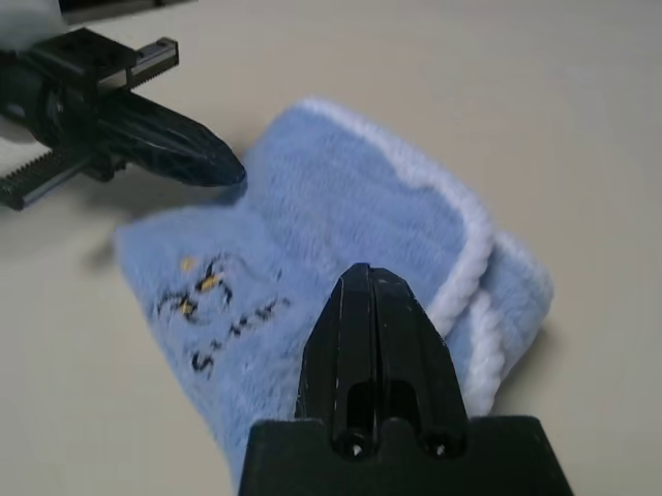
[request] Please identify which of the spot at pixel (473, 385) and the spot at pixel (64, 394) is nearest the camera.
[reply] The spot at pixel (473, 385)
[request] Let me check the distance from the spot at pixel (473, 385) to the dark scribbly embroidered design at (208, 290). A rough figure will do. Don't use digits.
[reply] Ten centimetres
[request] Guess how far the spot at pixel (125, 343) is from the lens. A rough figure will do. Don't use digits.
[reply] Sixteen centimetres
